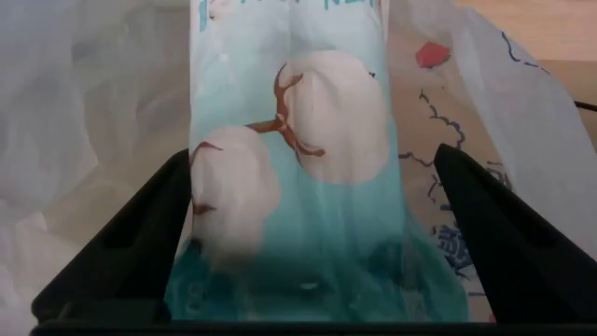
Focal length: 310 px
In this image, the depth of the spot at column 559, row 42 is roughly 39.1 cm.
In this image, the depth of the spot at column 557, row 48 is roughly 39.5 cm.
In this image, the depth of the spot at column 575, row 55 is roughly 39.3 cm.
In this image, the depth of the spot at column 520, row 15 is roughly 39.0 cm.
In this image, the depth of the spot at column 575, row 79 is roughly 35.6 cm.
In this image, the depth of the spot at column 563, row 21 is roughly 37.9 cm.
